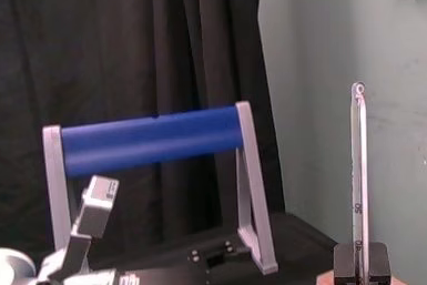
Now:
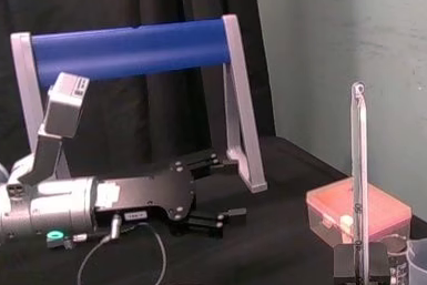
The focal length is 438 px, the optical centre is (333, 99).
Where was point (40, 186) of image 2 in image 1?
[66, 281]
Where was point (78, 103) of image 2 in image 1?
[109, 206]
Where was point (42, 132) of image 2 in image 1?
[74, 233]
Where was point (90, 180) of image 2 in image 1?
[112, 273]
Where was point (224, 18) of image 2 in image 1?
[238, 105]
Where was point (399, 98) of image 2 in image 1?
[405, 171]
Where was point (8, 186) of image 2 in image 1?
[37, 283]
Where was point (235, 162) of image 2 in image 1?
[249, 249]
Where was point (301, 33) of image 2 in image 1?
[308, 106]
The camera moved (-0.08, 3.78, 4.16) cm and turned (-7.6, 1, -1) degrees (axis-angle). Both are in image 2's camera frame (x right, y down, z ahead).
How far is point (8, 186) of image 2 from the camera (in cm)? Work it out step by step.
Match in image 1: (37, 283)
Lens distortion: too large to triangulate
Depth: about 39.7 cm
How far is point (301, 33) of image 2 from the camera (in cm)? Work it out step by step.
Match in image 1: (308, 106)
Lens distortion: small
With the camera's turn undone = (308, 106) rotated by (7.6, -1, 1) degrees = (301, 47)
Disparity in y = 47 - 33 = 14 px
Pixels from centre = 47 - 99 = -52 px
Depth = (focal length * move down - pixels from centre * move ahead) / disparity = (438 * 3.78 - (-52) * 4.16) / 14 = (1655.64 - (-216.32)) / 14 = 1871.96 / 14 = 133.7 cm
